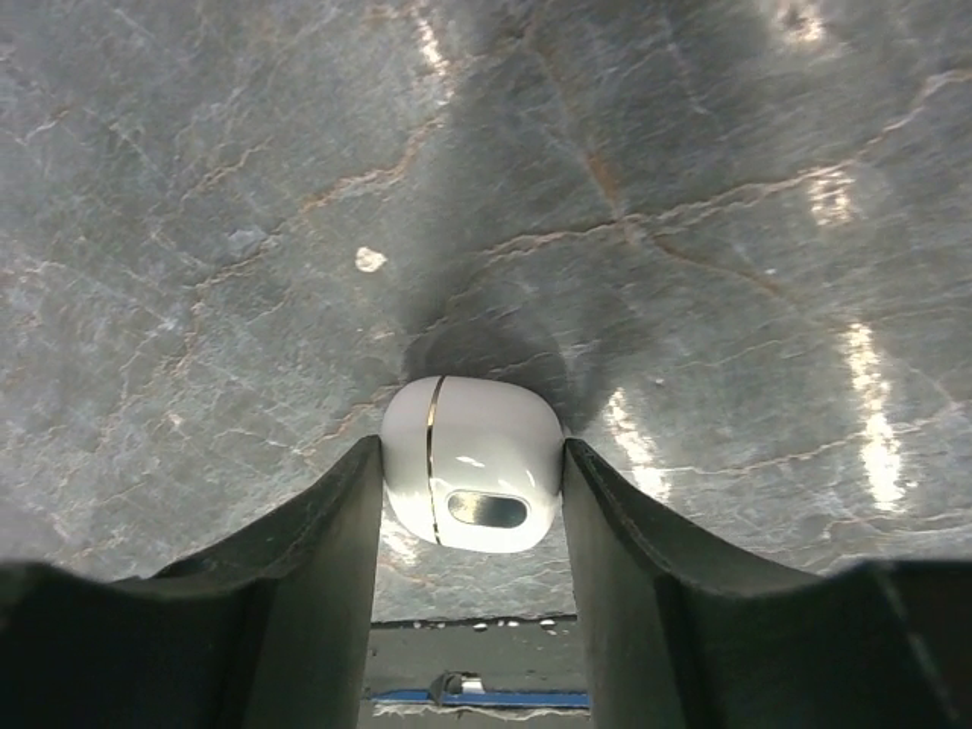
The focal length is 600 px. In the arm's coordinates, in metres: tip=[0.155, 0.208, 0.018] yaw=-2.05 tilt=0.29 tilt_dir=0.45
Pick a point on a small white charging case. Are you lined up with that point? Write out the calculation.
Small white charging case: pixel (471, 447)
Spot straight below the gripper: (475, 448)
Offset right in the image ≈ 0.001 m
Offset up in the image ≈ 0.011 m
Image right, in the arm's axes = (cos(yaw), sin(yaw)) = (cos(-2.05), sin(-2.05)) = (-0.461, -0.887)
Image up, in the arm's axes = (-sin(yaw), cos(yaw)) = (0.887, -0.461)
Move = offset right * image right + offset up * image up = 0.001 * (-0.461, -0.887) + 0.011 * (0.887, -0.461) = (0.009, -0.006) m
Target = tip + move = (0.155, 0.208) + (0.009, -0.006) = (0.164, 0.202) m
Length of the move = sqrt(0.009^2 + (-0.006)^2) = 0.011 m
Lined up (within 0.02 m)? 0.011 < 0.02, so yes
